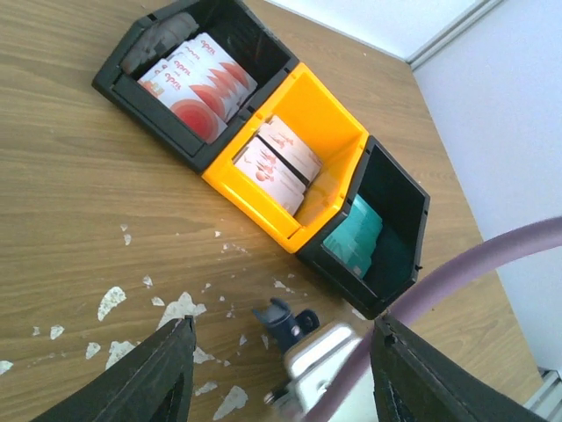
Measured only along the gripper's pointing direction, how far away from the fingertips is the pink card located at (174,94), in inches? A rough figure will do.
Approximately 12 in.

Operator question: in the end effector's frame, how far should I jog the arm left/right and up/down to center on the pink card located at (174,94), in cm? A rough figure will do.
You'd move 11 cm left and 3 cm up.

